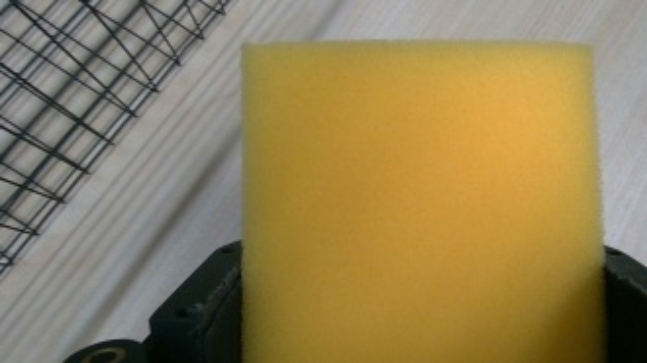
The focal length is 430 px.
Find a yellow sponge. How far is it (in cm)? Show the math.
Location: (424, 362)
Opposite edges: (244, 257), (600, 257)
Size in the image = 600 - 244 = 356 px
Physical size ≈ 6.5 cm
Distance from the camera = focal length · physical size / size in the image = 430 · 6.5 / 356 = 7.9 cm
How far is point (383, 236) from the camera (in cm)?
7.2
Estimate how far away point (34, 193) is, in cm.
15.0
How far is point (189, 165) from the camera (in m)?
0.157
